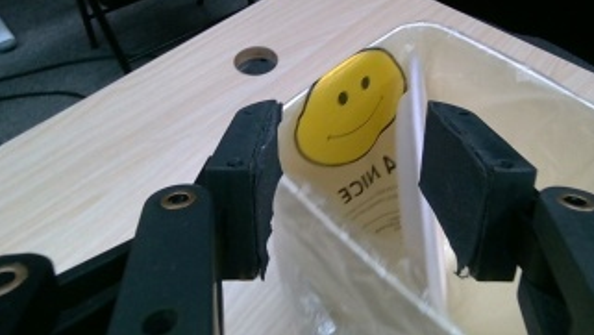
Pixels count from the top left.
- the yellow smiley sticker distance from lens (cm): 24.1
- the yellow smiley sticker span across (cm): 8.6
